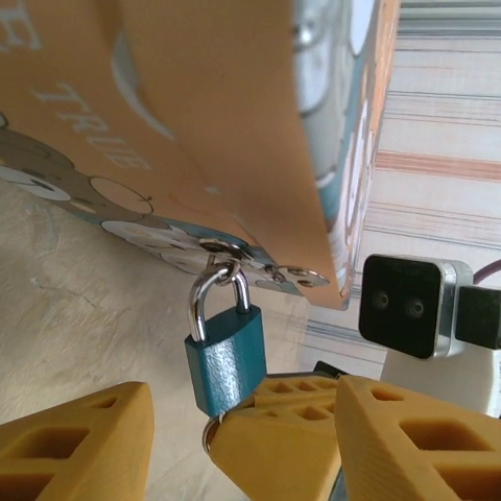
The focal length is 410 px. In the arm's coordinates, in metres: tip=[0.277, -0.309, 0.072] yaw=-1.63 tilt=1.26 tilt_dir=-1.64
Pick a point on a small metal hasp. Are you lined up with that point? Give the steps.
Small metal hasp: pixel (233, 252)
Spot straight below the gripper: (39, 349)
Offset right in the picture ≈ 0.028 m
Offset up in the picture ≈ 0.024 m
Picture right, in the arm's axes = (cos(yaw), sin(yaw)) = (cos(-1.63), sin(-1.63)) = (-0.059, -0.998)
Picture up, in the arm's axes = (-sin(yaw), cos(yaw)) = (0.998, -0.059)
Move = offset right * picture right + offset up * picture up = 0.028 * (-0.059, -0.998) + 0.024 * (0.998, -0.059) = (0.022, -0.029) m
Target = tip + move = (0.277, -0.309) + (0.022, -0.029) = (0.299, -0.338) m
Distance to move = sqrt(0.022^2 + (-0.029)^2) = 0.036 m
Lined up (within 0.02 m)? 0.036 >= 0.02, so no
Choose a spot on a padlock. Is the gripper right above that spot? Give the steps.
Padlock: pixel (225, 360)
Spot straight below the gripper: (39, 349)
Offset right in the picture ≈ 0.016 m
Offset up in the picture ≈ -0.004 m
Picture right, in the arm's axes = (cos(yaw), sin(yaw)) = (cos(-1.63), sin(-1.63)) = (-0.059, -0.998)
Picture up, in the arm's axes = (-sin(yaw), cos(yaw)) = (0.998, -0.059)
Move = offset right * picture right + offset up * picture up = 0.016 * (-0.059, -0.998) + (-0.004) * (0.998, -0.059) = (-0.005, -0.016) m
Target = tip + move = (0.277, -0.309) + (-0.005, -0.016) = (0.272, -0.325) m
Distance to move = sqrt((-0.005)^2 + (-0.016)^2) = 0.017 m
Lined up (within 0.02 m)? 0.017 < 0.02, so yes
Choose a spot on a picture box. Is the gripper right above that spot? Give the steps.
Picture box: pixel (169, 116)
Spot straight below the gripper: (39, 349)
Offset right in the picture ≈ -0.018 m (measured parallel to the ground, though from here the point appears right of the landing spot)
Offset up in the picture ≈ 0.065 m
Picture right, in the arm's axes = (cos(yaw), sin(yaw)) = (cos(-1.63), sin(-1.63)) = (-0.059, -0.998)
Picture up, in the arm's axes = (-sin(yaw), cos(yaw)) = (0.998, -0.059)
Move = offset right * picture right + offset up * picture up = -0.018 * (-0.059, -0.998) + 0.065 * (0.998, -0.059) = (0.066, 0.014) m
Target = tip + move = (0.277, -0.309) + (0.066, 0.014) = (0.343, -0.295) m
Distance to move = sqrt(0.066^2 + 0.014^2) = 0.067 m
Lined up (within 0.02 m)? 0.067 >= 0.02, so no
